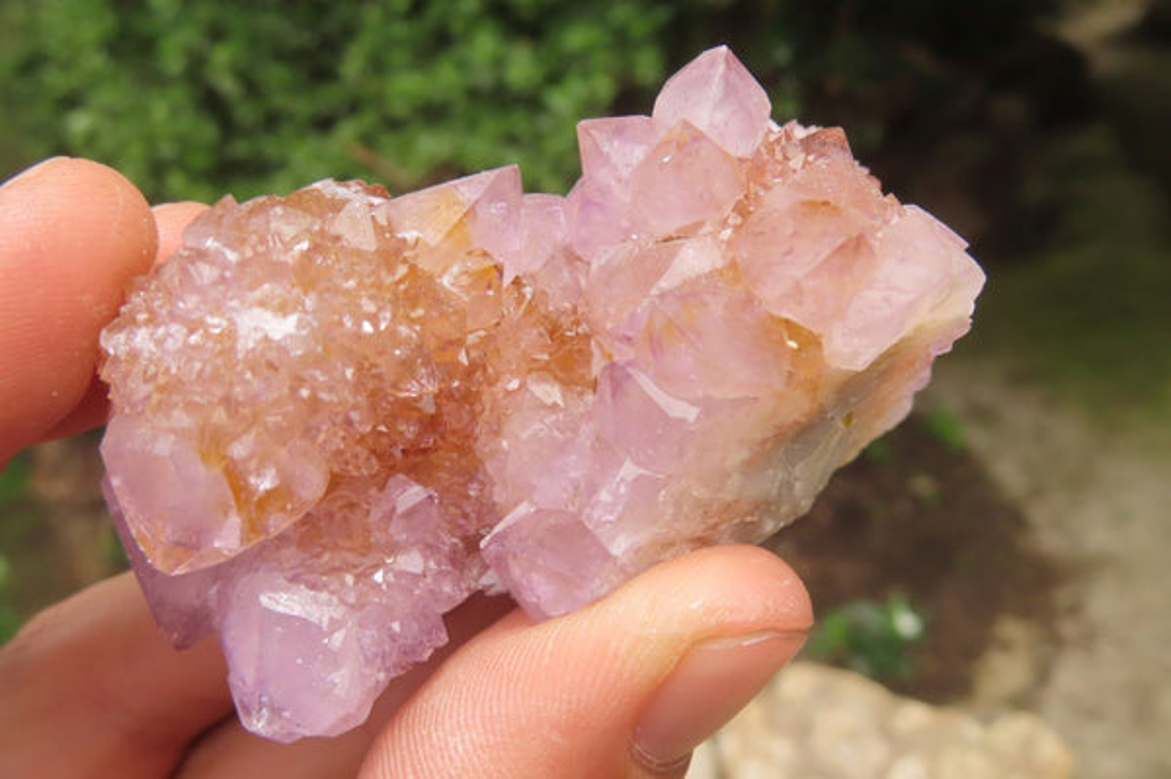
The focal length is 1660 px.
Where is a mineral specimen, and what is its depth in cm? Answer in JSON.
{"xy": [508, 385], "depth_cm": 13.6}
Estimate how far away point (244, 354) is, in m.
0.13
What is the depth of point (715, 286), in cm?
12.6
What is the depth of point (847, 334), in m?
0.12
